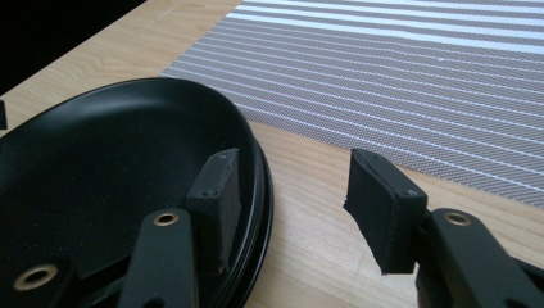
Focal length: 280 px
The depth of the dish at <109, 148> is 210 mm.
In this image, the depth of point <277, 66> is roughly 279 mm.
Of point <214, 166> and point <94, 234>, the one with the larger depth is point <94, 234>.
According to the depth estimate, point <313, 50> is 285 mm from the camera.
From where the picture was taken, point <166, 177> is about 189 mm away.
